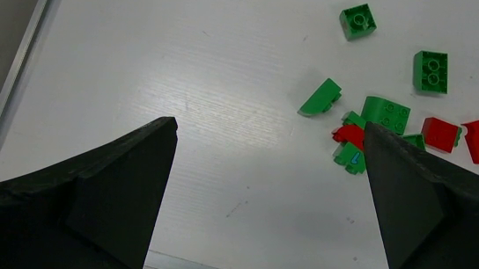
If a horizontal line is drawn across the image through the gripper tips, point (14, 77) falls above it.
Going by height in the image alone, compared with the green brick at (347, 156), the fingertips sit higher.
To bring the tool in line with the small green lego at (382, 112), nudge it right.
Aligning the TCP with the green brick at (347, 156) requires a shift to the right.
